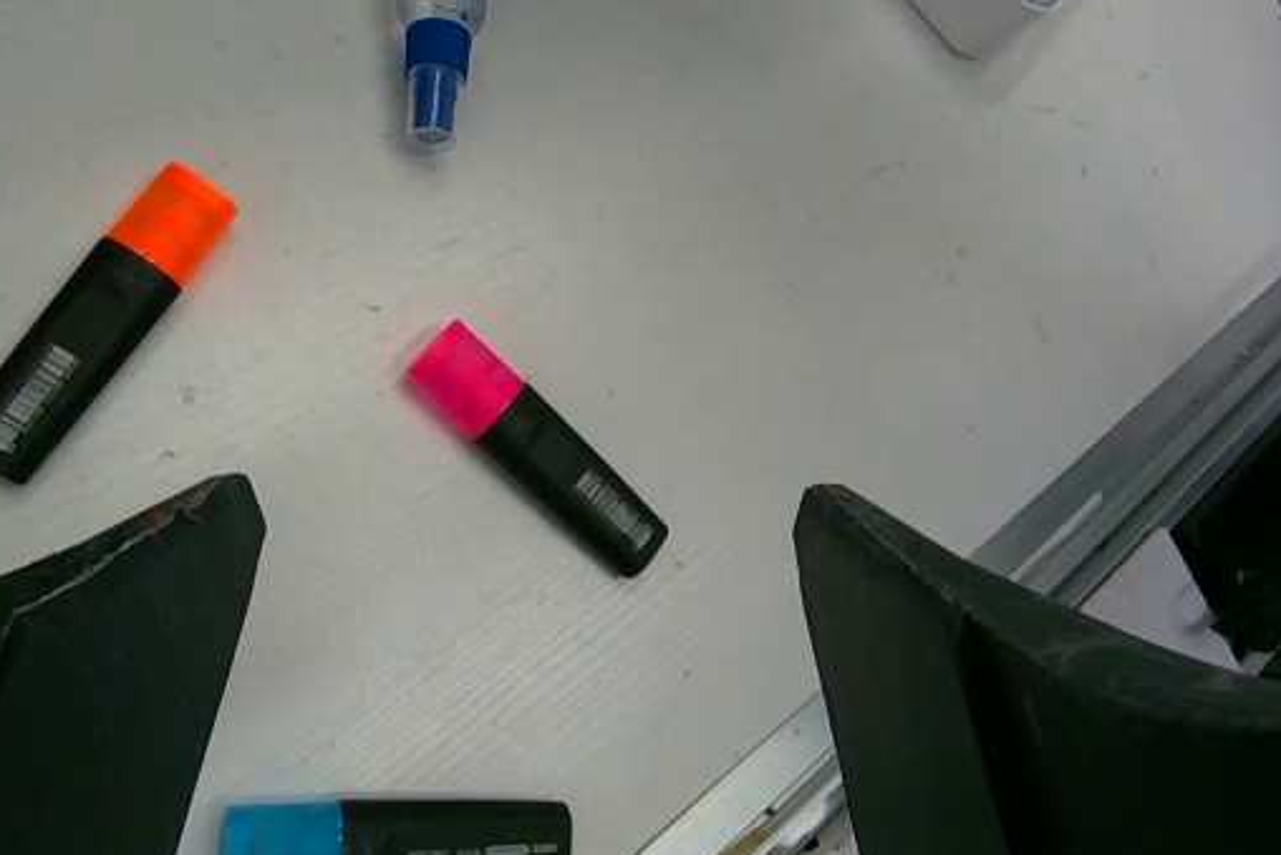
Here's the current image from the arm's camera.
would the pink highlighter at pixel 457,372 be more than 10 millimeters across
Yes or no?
Yes.
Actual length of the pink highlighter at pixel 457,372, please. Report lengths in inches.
Around 4.0 inches.
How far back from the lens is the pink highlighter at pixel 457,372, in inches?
Around 12.7 inches.
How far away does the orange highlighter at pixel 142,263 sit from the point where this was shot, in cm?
Around 29.2 centimeters.
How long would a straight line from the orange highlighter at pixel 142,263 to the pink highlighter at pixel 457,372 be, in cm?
Around 10.0 centimeters.
